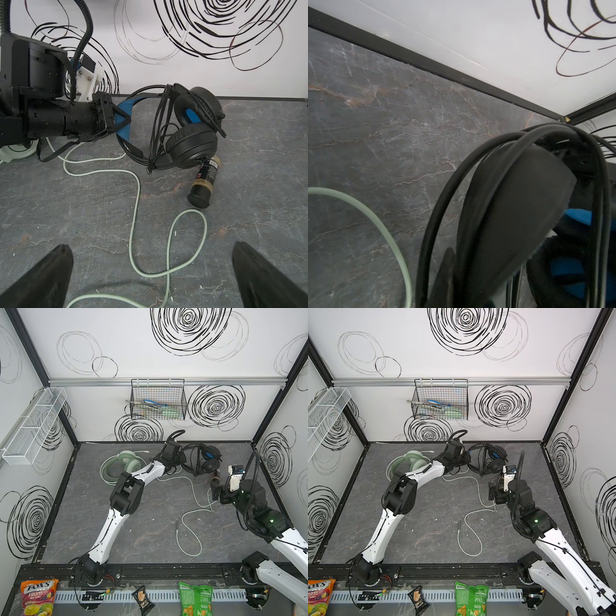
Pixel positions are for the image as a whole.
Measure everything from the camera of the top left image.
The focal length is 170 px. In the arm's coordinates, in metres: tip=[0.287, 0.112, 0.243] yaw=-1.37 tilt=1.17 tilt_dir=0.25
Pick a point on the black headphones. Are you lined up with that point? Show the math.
Black headphones: pixel (193, 127)
Spot straight below the gripper: (164, 287)
Gap right in the picture ≈ 0.063 m
Gap up in the picture ≈ 0.189 m
Picture right, in the arm's axes = (cos(yaw), sin(yaw)) = (cos(-1.37), sin(-1.37)) = (0.199, -0.980)
Picture up, in the arm's axes = (-sin(yaw), cos(yaw)) = (0.980, 0.199)
Move = gap right · picture right + gap up · picture up = 0.063 · (0.199, -0.980) + 0.189 · (0.980, 0.199) = (0.198, -0.024) m
Target = tip + move = (0.287, 0.112) + (0.198, -0.024) = (0.485, 0.088) m
Length of the move = √(0.198² + (-0.024)²) = 0.199 m
Lined up (within 0.02 m)? 0.199 ≥ 0.02, so no
